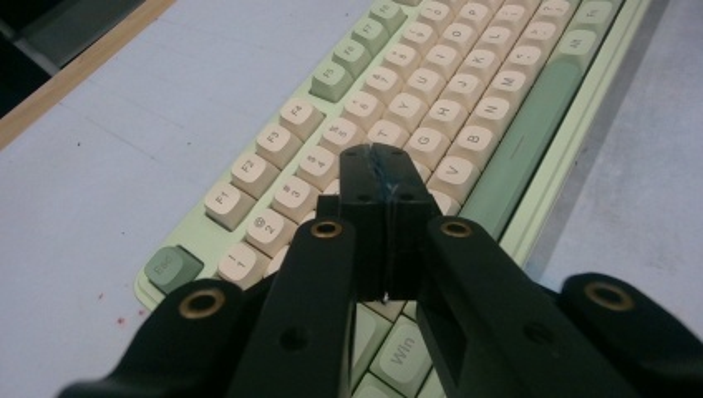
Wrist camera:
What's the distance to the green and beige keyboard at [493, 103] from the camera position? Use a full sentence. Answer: The green and beige keyboard at [493, 103] has a depth from the camera of 16.6 centimetres.
